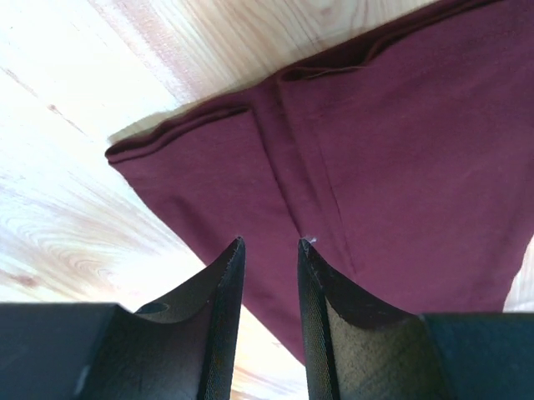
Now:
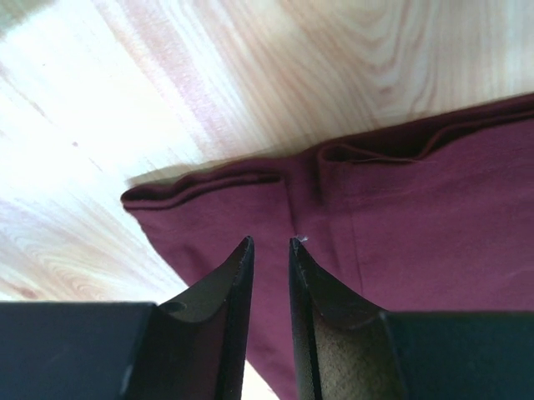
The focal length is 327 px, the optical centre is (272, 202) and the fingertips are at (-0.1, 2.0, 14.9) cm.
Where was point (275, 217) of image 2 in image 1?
[250, 149]
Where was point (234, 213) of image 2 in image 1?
[212, 152]
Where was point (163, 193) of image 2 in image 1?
[143, 141]
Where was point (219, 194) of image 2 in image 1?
[196, 133]
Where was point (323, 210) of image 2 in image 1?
[291, 137]
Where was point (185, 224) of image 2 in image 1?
[169, 169]
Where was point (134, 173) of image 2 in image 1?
[114, 131]
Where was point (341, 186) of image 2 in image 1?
[301, 105]
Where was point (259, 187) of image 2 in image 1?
[230, 120]
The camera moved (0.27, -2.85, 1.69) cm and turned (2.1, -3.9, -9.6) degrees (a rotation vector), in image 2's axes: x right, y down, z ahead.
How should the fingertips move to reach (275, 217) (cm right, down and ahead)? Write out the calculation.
Match in image 1: (250, 149)
Lens distortion: small
Corrected for the turn = (250, 149) rotated by (-2.1, 3.9, 9.6) degrees = (280, 160)
Parallax in y = 160 - 217 = -57 px
Pixels from centre = 160 - 202 = -42 px
Depth = (focal length · move down - pixels from centre · move ahead) / parallax = (327 · (-2.85) - (-42) · 1.69) / (-57) = (-931.95 - (-70.98)) / (-57) = -860.97 / (-57) = 15.1 cm
Right of the camera = (x - centre x) · depth / focal length = (275 - 272) · 15.1 / 327 = 0.1 cm
Down from the camera = (y - centre y) · depth / focal length = (217 - 202) · 15.1 / 327 = 0.7 cm
Offset = (right, down, depth) - fingertips = (0.1, 0.7, 15.1) - (-0.1, 2.0, 14.9) = (0.2, -1.3, 0.2) cm
Between the fingers? maybe
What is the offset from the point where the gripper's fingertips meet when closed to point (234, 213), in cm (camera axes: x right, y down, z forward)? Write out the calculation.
Match in image 1: (212, 152)
Lens distortion: small
Corrected for the turn = (212, 152) rotated by (-2.1, 3.9, 9.6) degrees = (243, 157)
Parallax in y = 157 - 213 = -56 px
Pixels from centre = 157 - 202 = -45 px
Depth = (focal length · move down - pixels from centre · move ahead) / parallax = (327 · (-2.85) - (-45) · 1.69) / (-56) = (-931.95 - (-76.05)) / (-56) = -855.9 / (-56) = 15.3 cm
Right of the camera = (x - centre x) · depth / focal length = (234 - 272) · 15.3 / 327 = -1.8 cm
Down from the camera = (y - centre y) · depth / focal length = (213 - 202) · 15.3 / 327 = 0.5 cm
Offset = (right, down, depth) - fingertips = (-1.8, 0.5, 15.3) - (-0.1, 2.0, 14.9) = (-1.7, -1.5, 0.4) cm
Between the fingers? maybe
